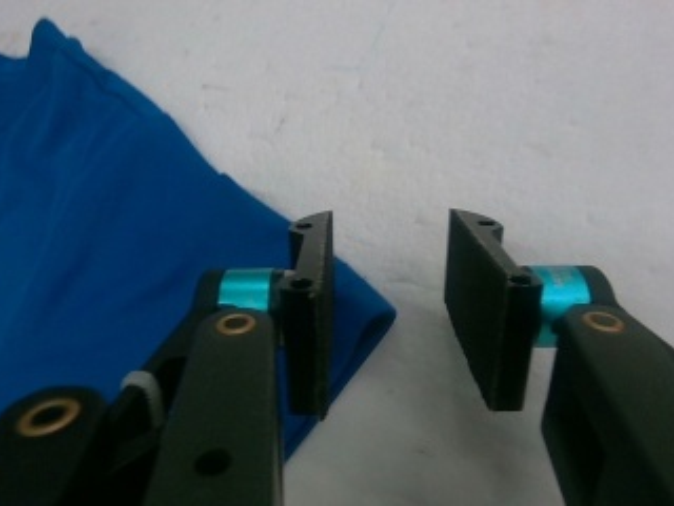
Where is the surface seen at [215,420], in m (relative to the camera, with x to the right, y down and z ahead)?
(-0.014, 0.019, 0.052)

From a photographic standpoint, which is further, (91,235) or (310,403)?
(91,235)

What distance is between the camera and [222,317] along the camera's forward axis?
7.3 cm

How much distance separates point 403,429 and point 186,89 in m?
0.15

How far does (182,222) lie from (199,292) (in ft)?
0.22

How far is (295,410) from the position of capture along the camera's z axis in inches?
3.28

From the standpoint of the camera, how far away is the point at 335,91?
15.9 centimetres

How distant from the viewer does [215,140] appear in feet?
0.54

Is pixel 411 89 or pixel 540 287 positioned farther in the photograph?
pixel 411 89

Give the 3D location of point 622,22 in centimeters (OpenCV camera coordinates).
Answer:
(8.7, -7.1, 13.8)

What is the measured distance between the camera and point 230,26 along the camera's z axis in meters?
0.20

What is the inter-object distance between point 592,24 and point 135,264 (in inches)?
6.31

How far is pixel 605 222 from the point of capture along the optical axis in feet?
0.36

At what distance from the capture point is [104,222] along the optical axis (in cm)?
15.2

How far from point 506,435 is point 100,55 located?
0.23 metres

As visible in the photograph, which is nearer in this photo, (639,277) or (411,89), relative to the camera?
(639,277)

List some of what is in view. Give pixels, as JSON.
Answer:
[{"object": "sleeve", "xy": [342, 306]}]

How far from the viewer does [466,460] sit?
0.10 m
